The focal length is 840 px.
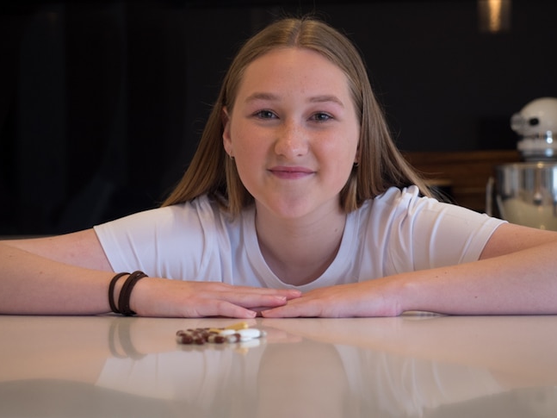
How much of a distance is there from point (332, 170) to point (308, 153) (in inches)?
1.8

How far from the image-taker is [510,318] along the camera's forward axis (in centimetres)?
105

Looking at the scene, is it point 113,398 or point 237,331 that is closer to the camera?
point 113,398

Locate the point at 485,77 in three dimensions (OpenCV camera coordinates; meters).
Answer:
(0.67, -0.43, 2.71)

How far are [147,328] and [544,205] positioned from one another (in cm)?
164

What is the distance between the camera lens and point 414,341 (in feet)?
2.69

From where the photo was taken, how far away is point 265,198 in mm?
1310

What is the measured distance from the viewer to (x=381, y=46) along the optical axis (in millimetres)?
2770

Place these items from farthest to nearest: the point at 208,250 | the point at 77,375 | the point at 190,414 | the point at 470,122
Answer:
1. the point at 470,122
2. the point at 208,250
3. the point at 77,375
4. the point at 190,414

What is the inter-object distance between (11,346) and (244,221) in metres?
0.72

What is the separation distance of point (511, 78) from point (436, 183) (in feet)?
1.44

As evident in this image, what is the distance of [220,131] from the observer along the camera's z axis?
1525 millimetres

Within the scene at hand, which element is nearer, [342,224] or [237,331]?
[237,331]

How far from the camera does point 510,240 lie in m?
1.27

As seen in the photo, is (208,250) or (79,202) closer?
(208,250)

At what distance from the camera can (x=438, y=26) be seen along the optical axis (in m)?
2.73

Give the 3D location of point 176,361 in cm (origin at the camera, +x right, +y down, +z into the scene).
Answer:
(-9, 13, 71)

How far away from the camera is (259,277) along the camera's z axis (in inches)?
57.5

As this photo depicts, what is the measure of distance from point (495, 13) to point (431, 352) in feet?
7.16

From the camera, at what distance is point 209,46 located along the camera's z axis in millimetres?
2869

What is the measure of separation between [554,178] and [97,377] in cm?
192

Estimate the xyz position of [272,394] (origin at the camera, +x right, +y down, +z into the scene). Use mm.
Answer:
(-4, 128, 583)

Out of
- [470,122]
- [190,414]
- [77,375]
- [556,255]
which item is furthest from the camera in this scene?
[470,122]
